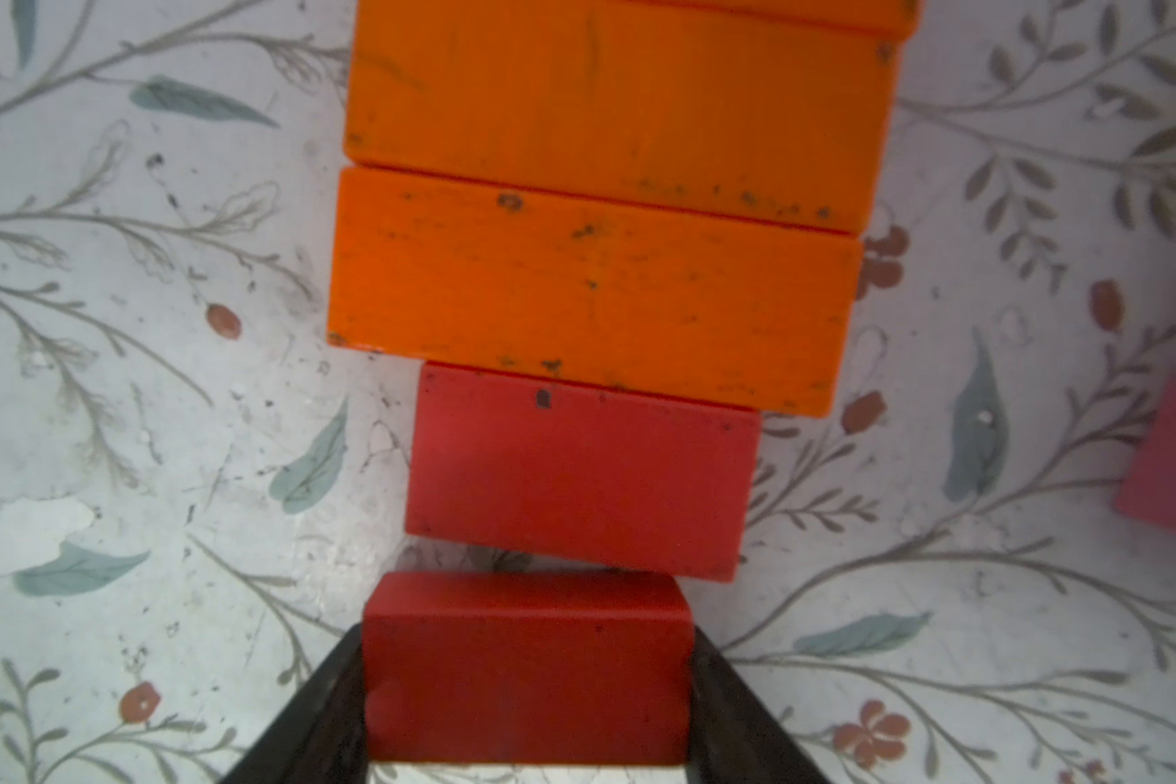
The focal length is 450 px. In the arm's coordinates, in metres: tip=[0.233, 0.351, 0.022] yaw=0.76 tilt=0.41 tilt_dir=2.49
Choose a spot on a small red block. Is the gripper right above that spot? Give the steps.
Small red block: pixel (525, 670)
Going straight down, the gripper lands at: (528, 653)
Error right in the image ~ 0.000 m
Error up in the image ~ 0.006 m (as if seen from straight overhead; perspective puts the point's pixel below the landing spot)
Image right, in the arm's axes = (cos(yaw), sin(yaw)) = (cos(0.76), sin(0.76)) = (0.725, 0.689)
Image up, in the arm's axes = (-sin(yaw), cos(yaw)) = (-0.689, 0.725)
Move = error right * image right + error up * image up = 0.000 * (0.725, 0.689) + 0.006 * (-0.689, 0.725) = (-0.004, 0.004) m
Goal = tip + move = (0.233, 0.351) + (-0.004, 0.004) = (0.229, 0.355) m
Length of the move = sqrt((-0.004)**2 + 0.004**2) = 0.006 m
Lined up (within 0.02 m)? 0.006 < 0.02, so yes
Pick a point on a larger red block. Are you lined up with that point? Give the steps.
Larger red block: pixel (579, 475)
Going straight down, the gripper lands at: (528, 653)
Error right in the image ~ 0.010 m
Error up in the image ~ 0.039 m
Image right, in the arm's axes = (cos(yaw), sin(yaw)) = (cos(0.76), sin(0.76)) = (0.725, 0.689)
Image up, in the arm's axes = (-sin(yaw), cos(yaw)) = (-0.689, 0.725)
Move = error right * image right + error up * image up = 0.010 * (0.725, 0.689) + 0.039 * (-0.689, 0.725) = (-0.020, 0.035) m
Goal = tip + move = (0.233, 0.351) + (-0.020, 0.035) = (0.213, 0.386) m
Length of the move = sqrt((-0.020)**2 + 0.035**2) = 0.040 m
Lined up (within 0.02 m)? 0.040 >= 0.02, so no
